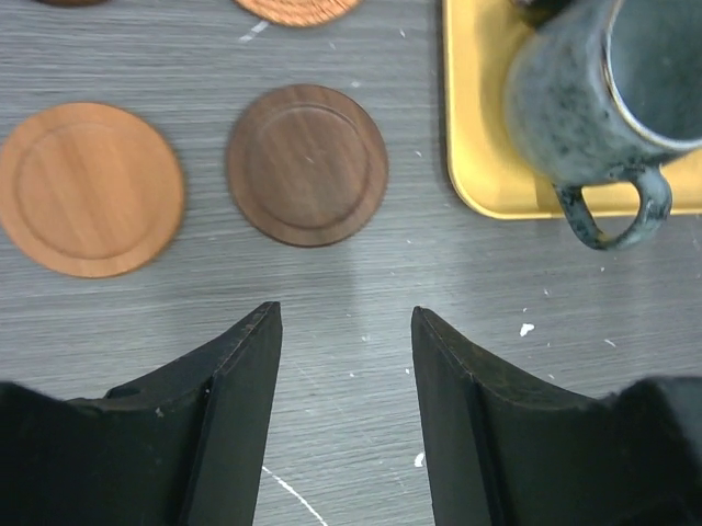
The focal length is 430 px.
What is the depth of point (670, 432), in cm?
3.4
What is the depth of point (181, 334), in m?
0.235
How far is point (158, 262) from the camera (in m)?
0.231
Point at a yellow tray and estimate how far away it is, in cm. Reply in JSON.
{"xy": [484, 30], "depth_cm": 25.8}
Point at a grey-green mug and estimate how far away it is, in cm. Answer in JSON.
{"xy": [603, 88], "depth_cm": 18.0}
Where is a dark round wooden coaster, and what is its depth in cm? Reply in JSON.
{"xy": [305, 152], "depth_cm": 23.8}
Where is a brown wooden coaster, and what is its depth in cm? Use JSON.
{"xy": [93, 189], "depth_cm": 21.8}
